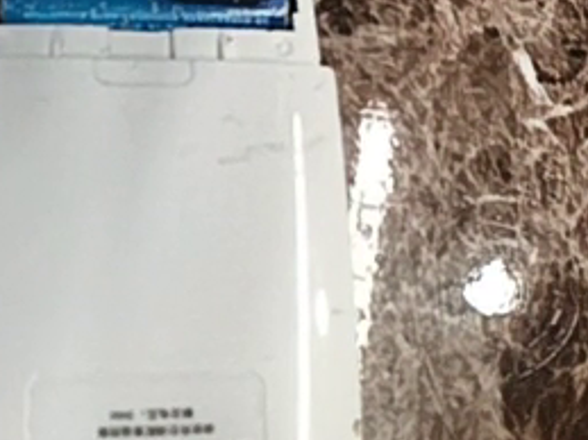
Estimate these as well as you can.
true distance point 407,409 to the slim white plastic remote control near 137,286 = 4.9 centimeters
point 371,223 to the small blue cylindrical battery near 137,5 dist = 4.9 centimeters
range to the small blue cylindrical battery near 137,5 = 10.5 centimeters
